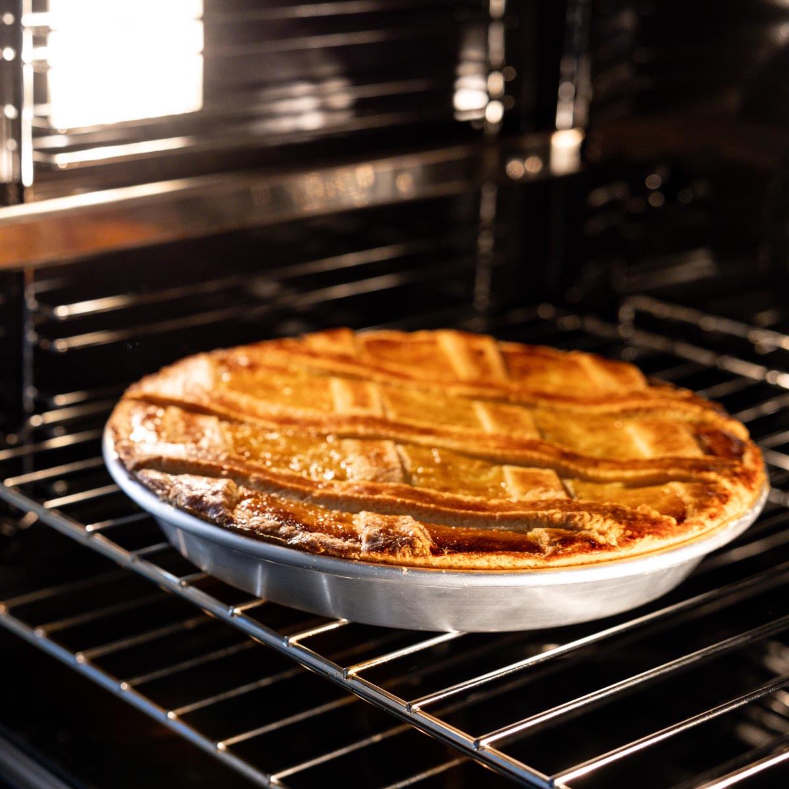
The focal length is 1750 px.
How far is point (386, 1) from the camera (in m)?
0.811
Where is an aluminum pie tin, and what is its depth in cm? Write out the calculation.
Location: (425, 587)
Edges: (113, 478), (738, 535)
Size in the image = sqrt((738 - 113)^2 + (535 - 478)^2) = 628 px
True size: about 22.0 cm
Distance from the camera = focal length * true size / size in the image = 1750 * 22.0 / 628 = 61.3 cm
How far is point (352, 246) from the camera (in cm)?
88.2
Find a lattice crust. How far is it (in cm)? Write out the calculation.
Location: (436, 452)
Edges: (114, 429), (763, 471)
Size in the image = sqrt((763 - 114)^2 + (471 - 429)^2) = 650 px
True size: about 25.6 cm
Distance from the camera = focal length * true size / size in the image = 1750 * 25.6 / 650 = 68.9 cm
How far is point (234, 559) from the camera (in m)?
0.623
